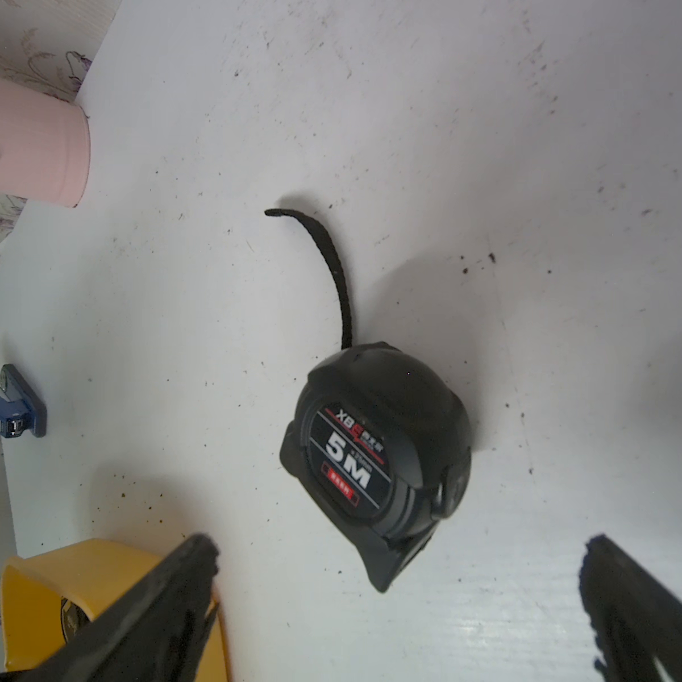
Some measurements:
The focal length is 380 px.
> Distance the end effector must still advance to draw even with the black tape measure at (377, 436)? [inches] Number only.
1.5
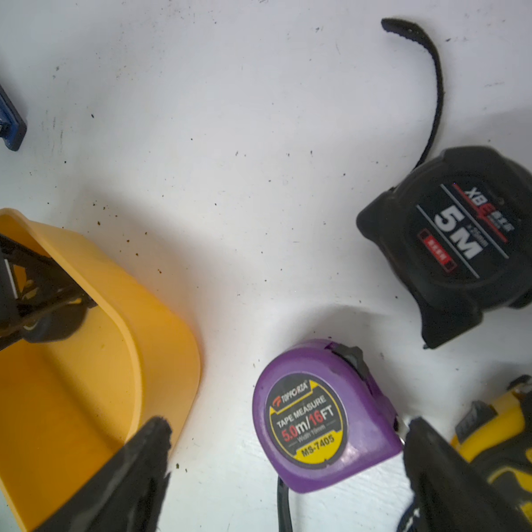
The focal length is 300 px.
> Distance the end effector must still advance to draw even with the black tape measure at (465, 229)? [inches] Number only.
2.1
